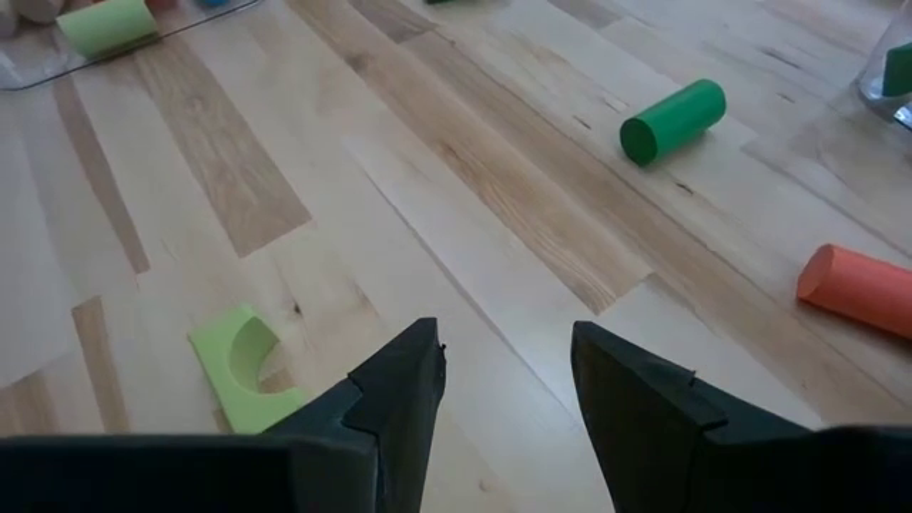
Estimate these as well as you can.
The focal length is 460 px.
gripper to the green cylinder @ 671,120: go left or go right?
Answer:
Right
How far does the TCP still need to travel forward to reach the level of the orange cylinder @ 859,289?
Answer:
0.095 m
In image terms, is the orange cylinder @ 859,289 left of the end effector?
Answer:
No
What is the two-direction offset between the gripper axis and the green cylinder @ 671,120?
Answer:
Right 0.110 m / up 0.037 m
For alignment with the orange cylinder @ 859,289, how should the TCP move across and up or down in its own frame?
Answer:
Right 0.169 m / down 0.031 m
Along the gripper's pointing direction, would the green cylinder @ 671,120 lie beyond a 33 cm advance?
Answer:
No
